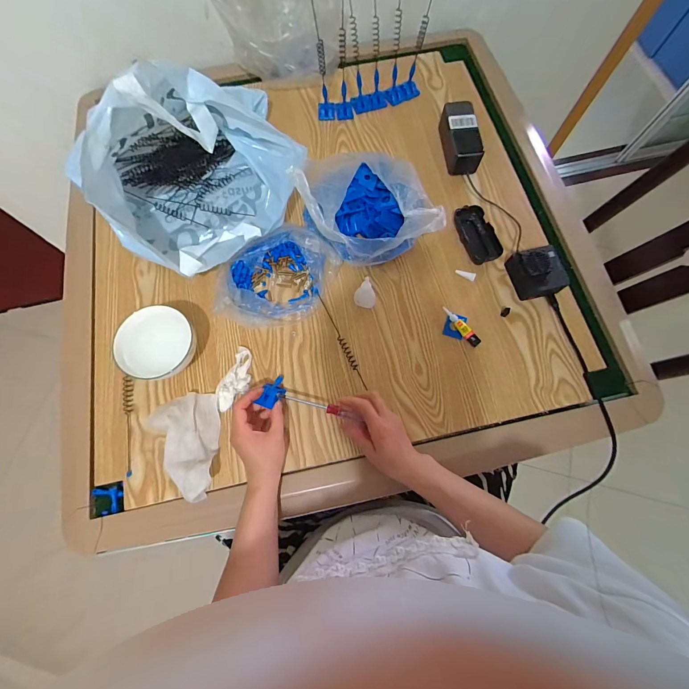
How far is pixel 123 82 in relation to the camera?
0.420m

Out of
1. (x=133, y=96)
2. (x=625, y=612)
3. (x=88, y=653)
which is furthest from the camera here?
(x=88, y=653)

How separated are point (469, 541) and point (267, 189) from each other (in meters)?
0.600

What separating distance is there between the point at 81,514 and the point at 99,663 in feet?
4.637

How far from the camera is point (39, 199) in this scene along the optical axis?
994mm

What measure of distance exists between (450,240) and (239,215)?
0.389m

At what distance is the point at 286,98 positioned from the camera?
703mm

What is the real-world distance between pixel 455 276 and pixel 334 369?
10.50 inches

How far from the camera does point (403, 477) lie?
43.7 cm

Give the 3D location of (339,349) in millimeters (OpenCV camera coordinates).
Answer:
(-8, 8, 533)

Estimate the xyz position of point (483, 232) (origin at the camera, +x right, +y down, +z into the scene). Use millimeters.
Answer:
(246, -199, 582)

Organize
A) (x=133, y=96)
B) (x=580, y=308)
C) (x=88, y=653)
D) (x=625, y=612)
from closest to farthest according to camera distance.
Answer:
(x=625, y=612)
(x=133, y=96)
(x=580, y=308)
(x=88, y=653)

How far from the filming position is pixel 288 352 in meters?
0.536

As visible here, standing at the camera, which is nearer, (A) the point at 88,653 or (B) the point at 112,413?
(B) the point at 112,413

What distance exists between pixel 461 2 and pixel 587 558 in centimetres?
123.1

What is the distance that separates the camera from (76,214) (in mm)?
625

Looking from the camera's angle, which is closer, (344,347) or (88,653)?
(344,347)

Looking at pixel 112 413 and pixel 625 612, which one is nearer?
pixel 625 612

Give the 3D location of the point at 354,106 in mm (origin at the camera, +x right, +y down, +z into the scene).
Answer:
(21, -494, 681)

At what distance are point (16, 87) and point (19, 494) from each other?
1510 mm

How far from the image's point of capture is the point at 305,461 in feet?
1.601

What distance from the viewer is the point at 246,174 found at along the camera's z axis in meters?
0.630

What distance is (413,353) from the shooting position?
53.4 centimetres
